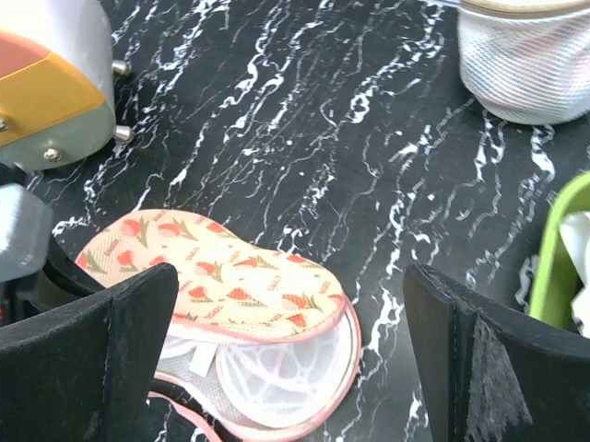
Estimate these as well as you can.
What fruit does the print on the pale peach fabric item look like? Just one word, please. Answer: Strawberries
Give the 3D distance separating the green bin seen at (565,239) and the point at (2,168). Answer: 14.7 inches
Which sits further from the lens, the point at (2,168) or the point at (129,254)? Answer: the point at (129,254)
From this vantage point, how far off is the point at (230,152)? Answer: 20.8 inches
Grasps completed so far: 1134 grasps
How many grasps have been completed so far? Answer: 1134 grasps
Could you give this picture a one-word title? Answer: Countertop
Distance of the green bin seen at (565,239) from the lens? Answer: 11.9 inches
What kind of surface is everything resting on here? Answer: Black marble-look surface with white veins
